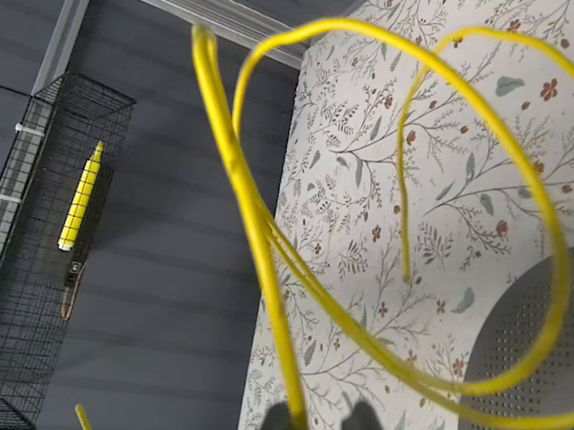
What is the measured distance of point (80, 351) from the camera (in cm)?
74.4

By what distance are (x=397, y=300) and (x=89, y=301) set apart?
0.455m

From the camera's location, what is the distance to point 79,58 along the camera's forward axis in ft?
2.519

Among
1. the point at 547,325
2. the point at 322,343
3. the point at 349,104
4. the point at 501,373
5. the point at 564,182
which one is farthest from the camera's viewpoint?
the point at 349,104

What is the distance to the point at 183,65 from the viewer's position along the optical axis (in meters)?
0.837

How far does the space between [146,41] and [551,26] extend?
2.056 feet

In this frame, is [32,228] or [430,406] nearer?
[430,406]

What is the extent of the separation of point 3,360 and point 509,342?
627mm

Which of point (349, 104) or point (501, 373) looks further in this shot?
point (349, 104)

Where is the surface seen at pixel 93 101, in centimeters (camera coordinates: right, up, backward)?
(-28.5, 16.3, -76.3)

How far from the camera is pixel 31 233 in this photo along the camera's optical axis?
711mm

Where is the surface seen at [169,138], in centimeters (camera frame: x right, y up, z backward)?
(-18.5, 11.9, -81.8)

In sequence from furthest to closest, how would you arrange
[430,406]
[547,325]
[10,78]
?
[10,78] > [430,406] > [547,325]

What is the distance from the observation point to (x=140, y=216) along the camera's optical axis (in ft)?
2.594

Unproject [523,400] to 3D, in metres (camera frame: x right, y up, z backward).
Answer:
(0.131, -0.093, -0.285)

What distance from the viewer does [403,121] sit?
0.549 metres

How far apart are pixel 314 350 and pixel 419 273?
0.193 m

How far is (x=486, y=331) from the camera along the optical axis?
314 millimetres

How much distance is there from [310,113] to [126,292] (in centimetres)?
36.6

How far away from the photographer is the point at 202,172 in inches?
32.92

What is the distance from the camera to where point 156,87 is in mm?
815
